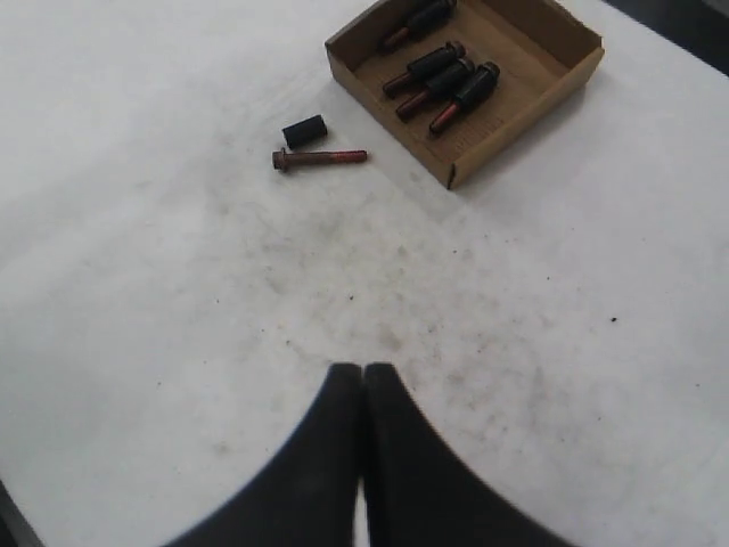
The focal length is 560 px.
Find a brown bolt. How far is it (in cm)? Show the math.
Pixel: (285, 160)
Endpoints: (272, 160), (366, 160)
Size in the image = 366 − 272 = 94 px
Real size ≈ 7.3 cm
Distance = focal length × real size / size in the image = 560 × 7.3 / 94 = 43.5 cm
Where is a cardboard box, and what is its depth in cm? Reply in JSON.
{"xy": [548, 54], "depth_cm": 46.5}
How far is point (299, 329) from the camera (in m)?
0.400
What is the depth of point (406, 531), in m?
0.062
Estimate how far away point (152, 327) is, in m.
0.409
